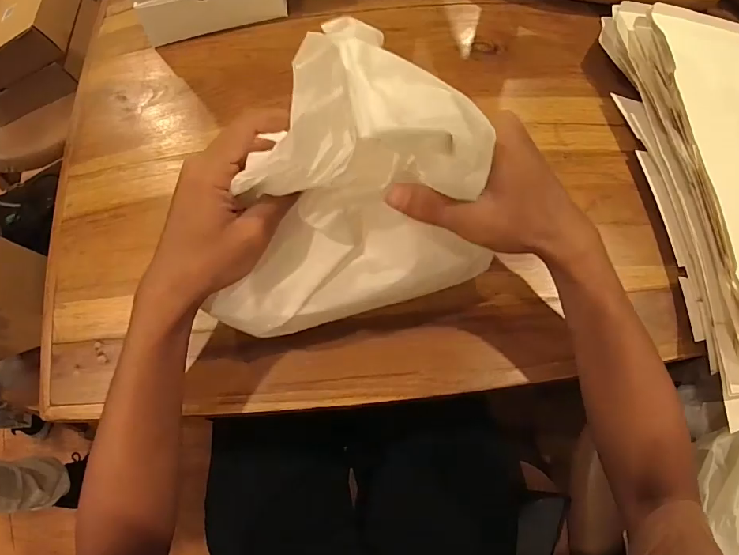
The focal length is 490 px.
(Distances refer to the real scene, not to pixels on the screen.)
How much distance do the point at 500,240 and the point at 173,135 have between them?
34.7 cm

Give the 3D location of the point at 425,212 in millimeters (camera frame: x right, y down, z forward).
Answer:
(31, -36, 269)

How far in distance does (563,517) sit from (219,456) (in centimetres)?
48.5

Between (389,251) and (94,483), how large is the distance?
25.8cm

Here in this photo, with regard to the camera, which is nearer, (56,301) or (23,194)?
(56,301)

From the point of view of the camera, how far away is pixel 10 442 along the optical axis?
3.374ft

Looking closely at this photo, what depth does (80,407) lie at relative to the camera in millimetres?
361

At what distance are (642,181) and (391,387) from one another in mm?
310

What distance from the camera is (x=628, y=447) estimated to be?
29.8 cm

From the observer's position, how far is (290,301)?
0.313m

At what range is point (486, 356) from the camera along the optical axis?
367 mm

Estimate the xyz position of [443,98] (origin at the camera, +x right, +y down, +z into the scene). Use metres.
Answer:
(0.034, -0.078, 0.202)

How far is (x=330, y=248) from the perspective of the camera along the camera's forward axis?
12.42 inches

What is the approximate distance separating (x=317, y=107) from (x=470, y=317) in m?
0.227

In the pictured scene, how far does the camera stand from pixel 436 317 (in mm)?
387

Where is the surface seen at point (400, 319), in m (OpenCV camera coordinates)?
(0.024, 0.033, 0.383)

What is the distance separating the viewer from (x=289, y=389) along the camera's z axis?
1.187 feet

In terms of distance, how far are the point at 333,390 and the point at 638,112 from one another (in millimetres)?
402

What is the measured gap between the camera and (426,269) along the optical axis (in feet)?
1.047
